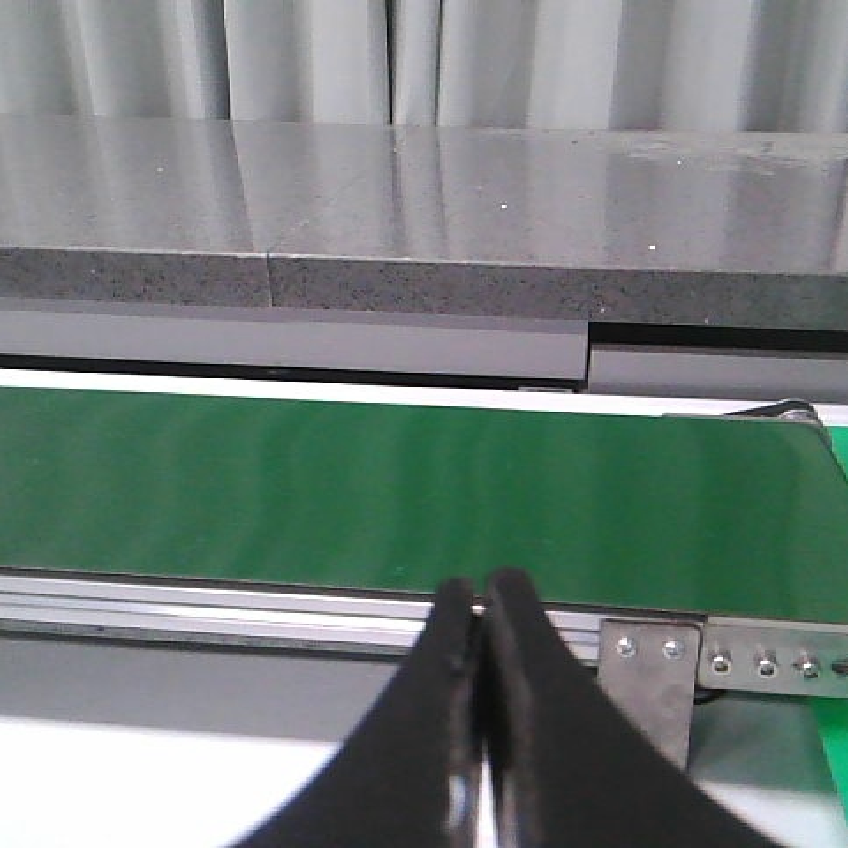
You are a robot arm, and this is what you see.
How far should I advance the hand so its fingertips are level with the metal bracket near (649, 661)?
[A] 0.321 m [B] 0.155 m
B
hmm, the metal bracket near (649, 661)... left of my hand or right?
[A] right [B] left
A
